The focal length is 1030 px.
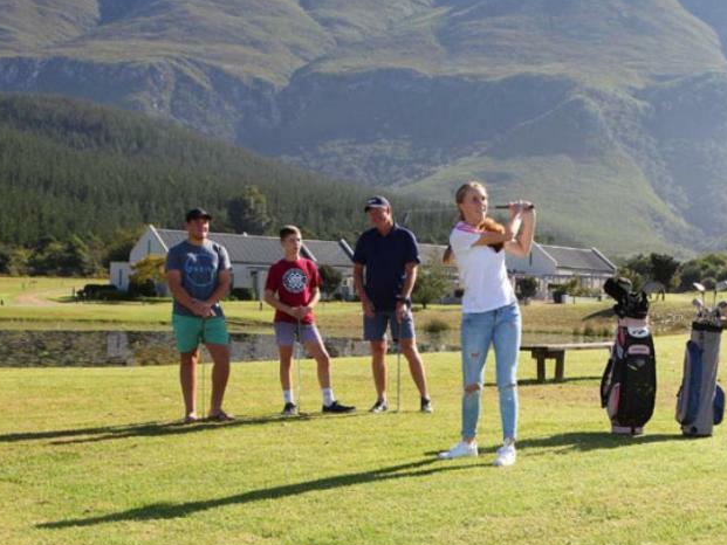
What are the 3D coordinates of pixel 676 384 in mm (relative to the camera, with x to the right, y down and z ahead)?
(4970, 1779, 16014)

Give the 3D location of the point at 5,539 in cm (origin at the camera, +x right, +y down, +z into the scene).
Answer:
(-217, 163, 642)

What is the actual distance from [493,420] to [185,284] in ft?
12.8

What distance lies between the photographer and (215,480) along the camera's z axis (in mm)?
8083

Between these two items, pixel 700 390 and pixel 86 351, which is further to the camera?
pixel 86 351

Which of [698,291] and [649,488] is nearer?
[649,488]

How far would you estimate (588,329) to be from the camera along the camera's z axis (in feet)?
178

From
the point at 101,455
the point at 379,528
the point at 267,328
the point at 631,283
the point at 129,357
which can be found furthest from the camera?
the point at 267,328

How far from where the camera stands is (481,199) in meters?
8.94

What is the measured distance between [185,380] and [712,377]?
5.73 m

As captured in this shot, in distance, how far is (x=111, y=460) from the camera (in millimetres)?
9024

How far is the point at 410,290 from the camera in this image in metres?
11.7

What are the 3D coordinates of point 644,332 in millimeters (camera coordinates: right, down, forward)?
(2980, 640, 10731)

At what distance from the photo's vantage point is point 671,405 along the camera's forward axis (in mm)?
13449

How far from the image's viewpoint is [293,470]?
8419 mm

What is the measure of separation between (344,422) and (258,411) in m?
1.92

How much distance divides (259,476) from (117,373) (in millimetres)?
11351

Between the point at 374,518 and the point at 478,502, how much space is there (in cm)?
86

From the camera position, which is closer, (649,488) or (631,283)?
(649,488)

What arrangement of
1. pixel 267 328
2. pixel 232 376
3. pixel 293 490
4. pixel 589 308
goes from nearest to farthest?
pixel 293 490 → pixel 232 376 → pixel 267 328 → pixel 589 308

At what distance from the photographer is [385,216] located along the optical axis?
38.9 ft

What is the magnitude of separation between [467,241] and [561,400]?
6.07 m

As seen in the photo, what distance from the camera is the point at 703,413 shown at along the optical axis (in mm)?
10330
